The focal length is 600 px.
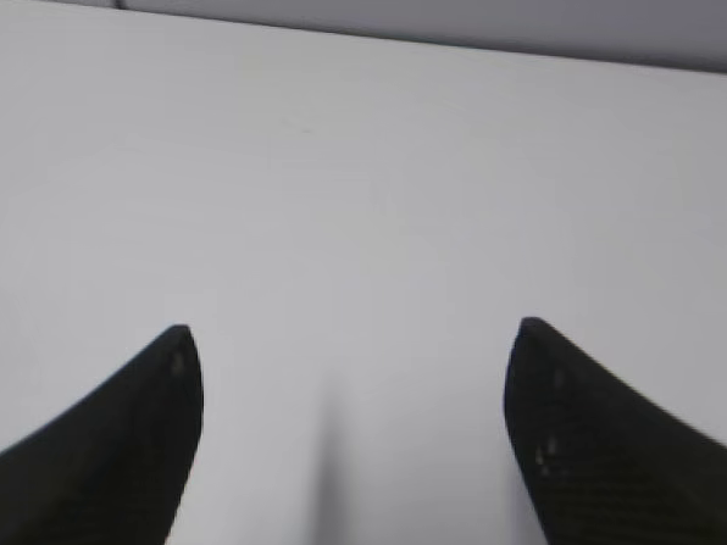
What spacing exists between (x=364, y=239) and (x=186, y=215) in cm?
7.0

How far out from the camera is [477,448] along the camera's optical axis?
0.687ft

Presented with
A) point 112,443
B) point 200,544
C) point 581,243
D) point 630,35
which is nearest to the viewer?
point 112,443

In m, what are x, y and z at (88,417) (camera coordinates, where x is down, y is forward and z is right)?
(0.020, 0.085, -0.038)

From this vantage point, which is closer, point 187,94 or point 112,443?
point 112,443

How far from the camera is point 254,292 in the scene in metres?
0.223

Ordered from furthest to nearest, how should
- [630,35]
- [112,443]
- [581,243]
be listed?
[630,35] > [581,243] > [112,443]

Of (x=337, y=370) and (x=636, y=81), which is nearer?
(x=337, y=370)

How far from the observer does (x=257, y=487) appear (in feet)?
0.653

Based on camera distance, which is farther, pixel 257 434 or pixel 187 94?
pixel 187 94

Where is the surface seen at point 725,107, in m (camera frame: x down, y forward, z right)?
(-0.076, 0.276, 0.167)

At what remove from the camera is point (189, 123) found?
0.250m

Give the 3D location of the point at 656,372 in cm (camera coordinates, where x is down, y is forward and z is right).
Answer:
(3.7, 22.5, 10.8)

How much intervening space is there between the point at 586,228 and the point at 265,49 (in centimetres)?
16.1

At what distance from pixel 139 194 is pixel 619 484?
0.205 meters

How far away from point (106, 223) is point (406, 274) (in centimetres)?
11.6

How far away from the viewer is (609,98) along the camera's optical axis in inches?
10.75

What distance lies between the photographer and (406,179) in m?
0.248

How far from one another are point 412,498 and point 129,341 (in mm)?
111

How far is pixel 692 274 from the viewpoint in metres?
0.242

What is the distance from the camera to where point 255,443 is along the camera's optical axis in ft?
0.668

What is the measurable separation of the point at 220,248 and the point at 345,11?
0.408ft

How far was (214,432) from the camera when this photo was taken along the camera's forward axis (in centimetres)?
20.4
